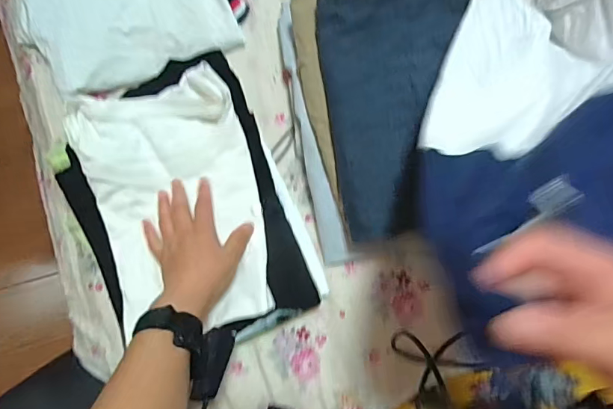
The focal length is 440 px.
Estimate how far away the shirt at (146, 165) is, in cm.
51.1
